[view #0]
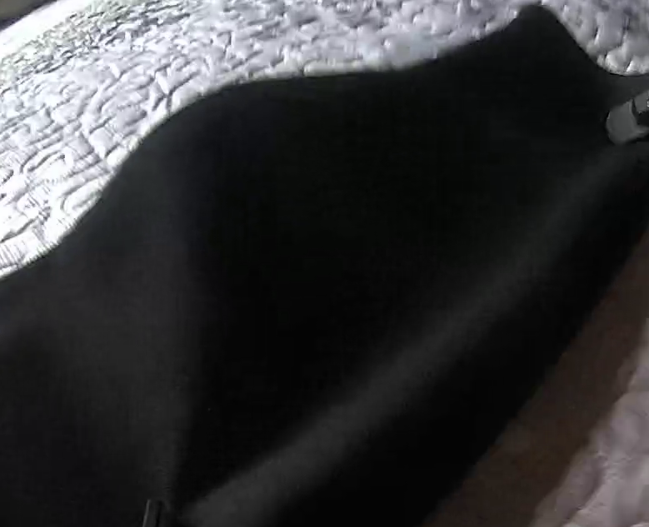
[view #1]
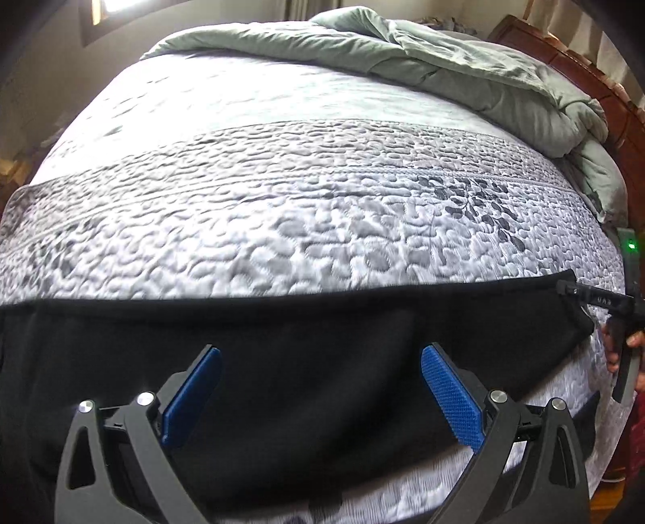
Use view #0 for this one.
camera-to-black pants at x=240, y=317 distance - 12.3cm.
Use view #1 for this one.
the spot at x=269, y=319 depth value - 17.4cm.
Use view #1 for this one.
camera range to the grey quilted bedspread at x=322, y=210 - 24.7cm.
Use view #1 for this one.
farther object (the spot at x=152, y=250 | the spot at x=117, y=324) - The spot at x=152, y=250.
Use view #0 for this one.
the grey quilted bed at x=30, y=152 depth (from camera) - 25.7cm.
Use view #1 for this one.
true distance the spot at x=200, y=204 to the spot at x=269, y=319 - 15.8cm.
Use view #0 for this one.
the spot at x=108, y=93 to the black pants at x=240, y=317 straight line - 23.1cm.
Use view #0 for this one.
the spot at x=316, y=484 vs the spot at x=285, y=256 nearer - The spot at x=316, y=484.
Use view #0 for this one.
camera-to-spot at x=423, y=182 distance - 15.3cm.
